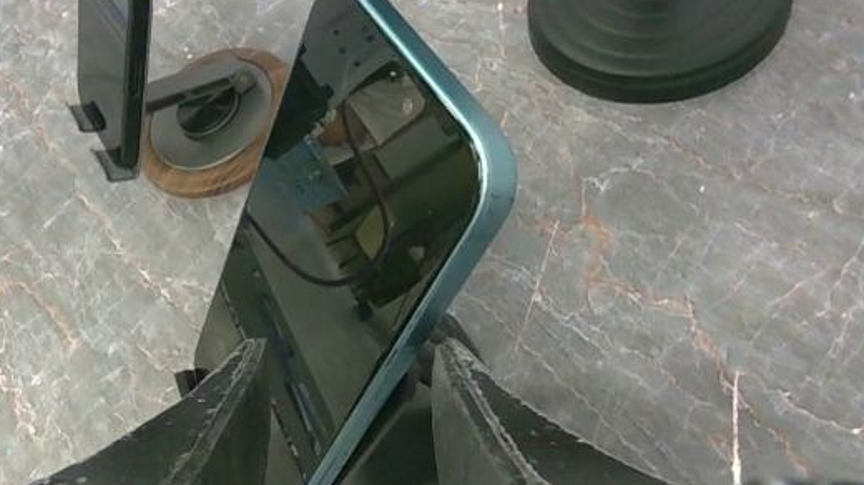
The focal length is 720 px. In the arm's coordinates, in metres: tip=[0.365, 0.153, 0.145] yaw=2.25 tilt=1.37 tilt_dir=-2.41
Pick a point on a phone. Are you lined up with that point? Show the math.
Phone: at (379, 201)
Going straight down, the gripper lands at: (356, 359)
Offset right in the picture ≈ 0.011 m
Offset up in the picture ≈ 0.025 m
Picture right, in the arm's axes = (cos(yaw), sin(yaw)) = (cos(2.25), sin(2.25)) = (-0.628, 0.778)
Picture up, in the arm's axes = (-sin(yaw), cos(yaw)) = (-0.778, -0.628)
Move = offset right × picture right + offset up × picture up = 0.011 × (-0.628, 0.778) + 0.025 × (-0.778, -0.628) = (-0.026, -0.007) m
Goal = tip + move = (0.365, 0.153) + (-0.026, -0.007) = (0.339, 0.146) m
Distance to move = √((-0.026)² + (-0.007)²) = 0.027 m
Lined up (within 0.02 m)? 0.027 ≥ 0.02, so no
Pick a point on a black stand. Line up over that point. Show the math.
Black stand: at (653, 29)
Going straight down, the gripper lands at: (356, 359)
Offset right in the picture ≈ 0.102 m
Offset up in the picture ≈ 0.181 m
Picture right, in the arm's axes = (cos(yaw), sin(yaw)) = (cos(2.25), sin(2.25)) = (-0.628, 0.778)
Picture up, in the arm's axes = (-sin(yaw), cos(yaw)) = (-0.778, -0.628)
Move = offset right × picture right + offset up × picture up = 0.102 × (-0.628, 0.778) + 0.181 × (-0.778, -0.628) = (-0.205, -0.034) m
Goal = tip + move = (0.365, 0.153) + (-0.205, -0.034) = (0.160, 0.119) m
Distance to move = √((-0.205)² + (-0.034)²) = 0.208 m
Already lined up (within 0.02 m)? 0.208 ≥ 0.02, so no
